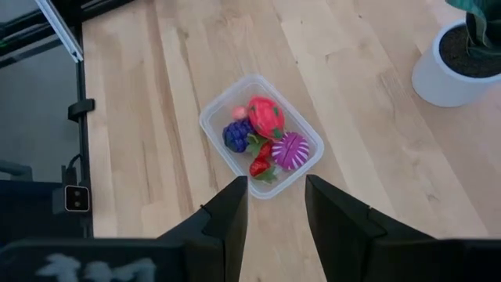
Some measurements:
For the white pot @ (449, 89) to get to the pink-and-white striped fruit @ (291, 148), it must be dragged across the image to the left.
If the robot picked up the white pot @ (449, 89), it would carry it to the container @ (253, 85) by moving it to the left in the frame.
the on-screen vertical direction for getting the strawberry @ (261, 169) to the white pot @ (449, 89) is up
If the strawberry @ (261, 169) were picked up and set down at the white pot @ (449, 89), it would have traveled across the image to the right.
Considering only the image's vertical axis, the way the container @ (253, 85) lies from the strawberry @ (261, 169) is up.
